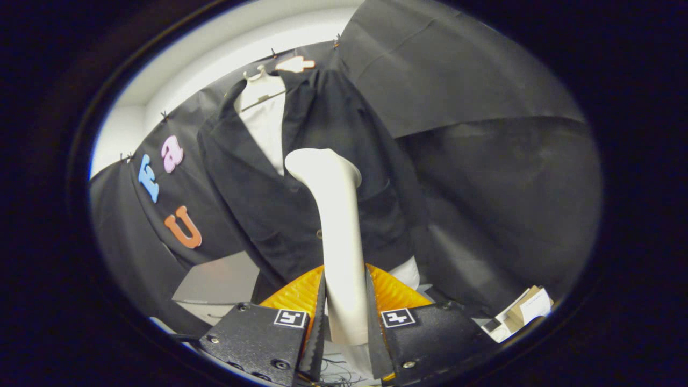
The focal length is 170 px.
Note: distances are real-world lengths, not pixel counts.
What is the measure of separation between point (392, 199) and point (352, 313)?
0.945ft

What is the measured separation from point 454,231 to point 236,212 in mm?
817

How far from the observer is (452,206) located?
2.014 ft

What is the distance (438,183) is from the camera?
0.60m

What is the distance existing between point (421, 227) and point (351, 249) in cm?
34.1

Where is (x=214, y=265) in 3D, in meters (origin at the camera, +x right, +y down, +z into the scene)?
(-0.590, 0.348, 0.518)

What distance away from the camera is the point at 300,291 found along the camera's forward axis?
0.304 ft

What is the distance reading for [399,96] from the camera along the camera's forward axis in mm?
461

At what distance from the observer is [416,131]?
51.4 centimetres

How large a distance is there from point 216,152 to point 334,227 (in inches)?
13.52

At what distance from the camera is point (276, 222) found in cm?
32.5

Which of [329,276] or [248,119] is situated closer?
[329,276]

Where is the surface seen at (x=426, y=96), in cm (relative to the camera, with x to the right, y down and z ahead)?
(22.4, -33.1, 38.0)

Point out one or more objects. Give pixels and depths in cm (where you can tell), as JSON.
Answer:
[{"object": "box", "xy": [524, 311]}, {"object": "garment steamer", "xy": [338, 236], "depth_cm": 12.8}, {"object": "white mannequin torso", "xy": [266, 115], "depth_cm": 28.5}, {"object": "dark jacket", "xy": [337, 122], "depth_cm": 30.5}, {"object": "black cloth wall", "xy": [484, 162], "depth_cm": 36.9}]

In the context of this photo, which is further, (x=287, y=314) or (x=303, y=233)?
(x=303, y=233)

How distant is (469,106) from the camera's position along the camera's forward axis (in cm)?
29.4

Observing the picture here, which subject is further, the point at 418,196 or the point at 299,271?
the point at 418,196

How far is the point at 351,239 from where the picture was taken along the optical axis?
12.8cm
